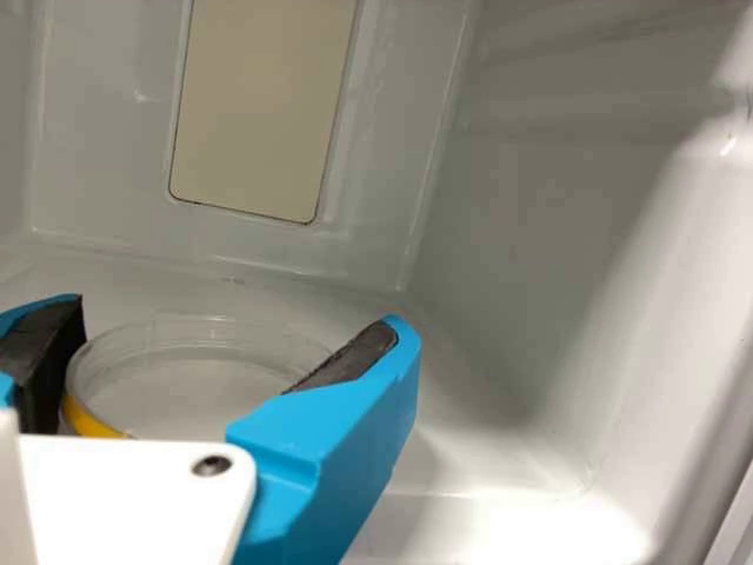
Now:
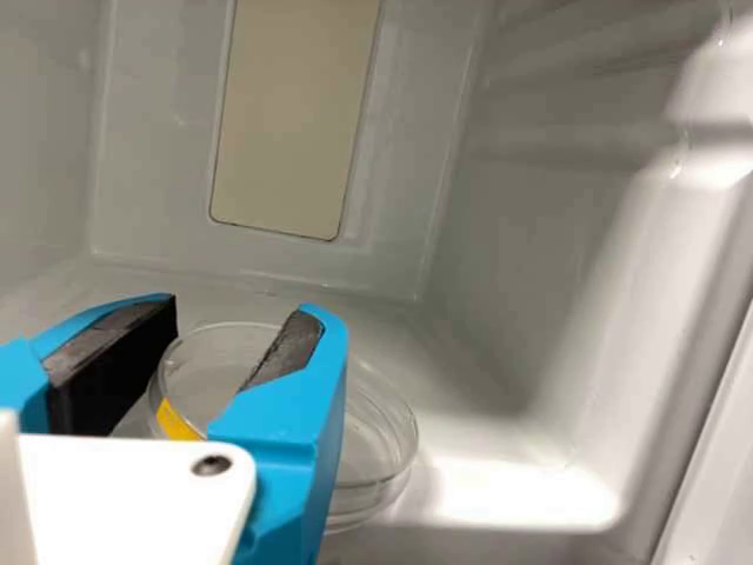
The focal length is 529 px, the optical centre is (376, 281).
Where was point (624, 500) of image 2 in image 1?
[655, 539]
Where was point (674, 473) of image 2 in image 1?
[716, 510]
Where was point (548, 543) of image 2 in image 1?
out of view
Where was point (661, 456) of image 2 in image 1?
[702, 491]
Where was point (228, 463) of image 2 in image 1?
on the gripper
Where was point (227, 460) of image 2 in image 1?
on the gripper
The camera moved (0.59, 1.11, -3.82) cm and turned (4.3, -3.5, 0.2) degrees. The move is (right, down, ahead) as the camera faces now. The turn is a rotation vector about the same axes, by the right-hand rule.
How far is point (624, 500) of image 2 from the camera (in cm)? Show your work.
In image 1: (655, 539)
Lens distortion: small
With the camera's turn undone = (655, 539) rotated by (-4.3, 3.5, -0.2) degrees = (712, 600)
Parallax in y = 600 - 500 = 100 px
Pixels from centre = 600 - 281 = 319 px
Depth = (focal length × move down - pixels from centre × move ahead) / parallax = (529 × 1.11 - 319 × (-3.82)) / 100 = (587.19 - (-1218.58)) / 100 = 1805.77 / 100 = 18.1 cm
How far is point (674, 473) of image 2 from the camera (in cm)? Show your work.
In image 1: (716, 510)
Lens distortion: small
With the camera's turn undone = (716, 510) rotated by (-4.3, 3.5, -0.2) degrees = (779, 569)
Parallax in x = 779 - 674 = 105 px
Pixels from centre = 779 - 376 = 403 px
Depth = (focal length × move right - pixels from centre × move ahead) / parallax = (529 × 0.59 - 403 × (-3.82)) / 105 = (312.11 - (-1539.46)) / 105 = 1851.57 / 105 = 17.6 cm
